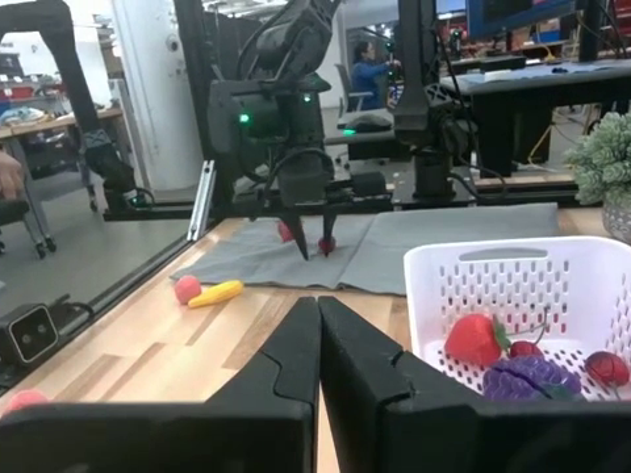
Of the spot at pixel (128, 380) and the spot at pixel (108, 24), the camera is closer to the spot at pixel (128, 380).
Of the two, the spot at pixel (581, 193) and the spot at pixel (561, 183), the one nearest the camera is the spot at pixel (581, 193).
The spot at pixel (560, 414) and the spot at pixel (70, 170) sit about 419 centimeters from each other.
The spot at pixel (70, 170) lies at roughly 356 centimeters from the camera.
